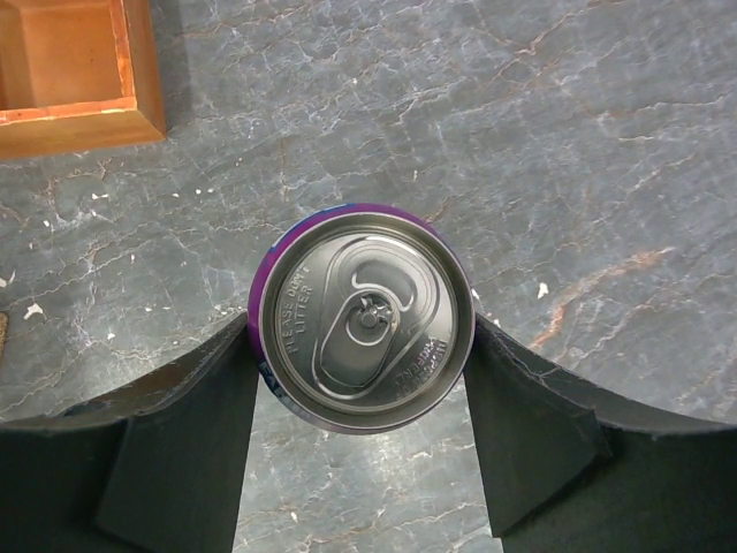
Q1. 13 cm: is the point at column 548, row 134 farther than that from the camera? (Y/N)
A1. Y.

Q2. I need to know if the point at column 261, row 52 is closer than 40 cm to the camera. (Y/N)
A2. Y.

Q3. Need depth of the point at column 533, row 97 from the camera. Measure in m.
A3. About 0.302 m.

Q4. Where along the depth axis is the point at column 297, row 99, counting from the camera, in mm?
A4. About 284 mm.

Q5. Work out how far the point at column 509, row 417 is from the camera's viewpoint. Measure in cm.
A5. About 10.0 cm.

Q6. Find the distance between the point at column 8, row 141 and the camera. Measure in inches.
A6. About 9.4 in.

